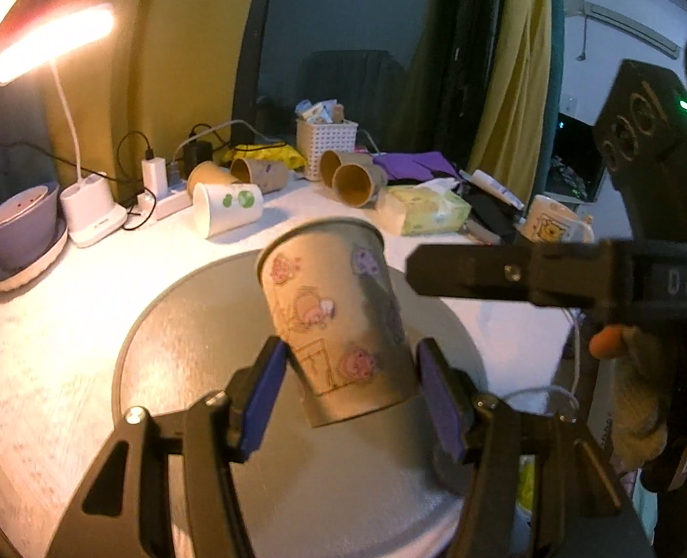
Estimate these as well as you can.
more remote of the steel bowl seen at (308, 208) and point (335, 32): No steel bowl visible
